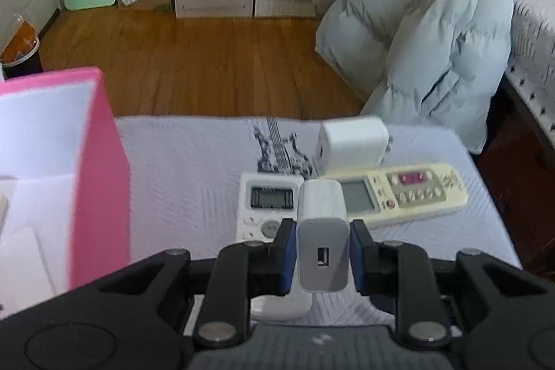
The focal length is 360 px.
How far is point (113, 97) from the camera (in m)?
1.377
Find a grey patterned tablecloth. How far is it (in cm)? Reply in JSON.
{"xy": [200, 159], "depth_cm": 32.0}
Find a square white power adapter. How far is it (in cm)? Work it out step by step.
Location: (352, 142)
Edge pixels: (316, 149), (388, 141)
Size in pixels = sqrt((388 - 316)^2 + (149 - 141)^2) = 72 px
Physical size: about 6.3 cm
Depth = focal length * physical size / size in pixels = 360 * 6.3 / 72 = 31.5 cm
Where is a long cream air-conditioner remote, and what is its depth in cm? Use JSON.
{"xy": [412, 188], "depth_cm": 32.1}
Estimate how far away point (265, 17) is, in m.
2.005
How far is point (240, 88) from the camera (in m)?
1.538
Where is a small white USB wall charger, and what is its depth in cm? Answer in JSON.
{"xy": [321, 241], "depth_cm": 13.3}
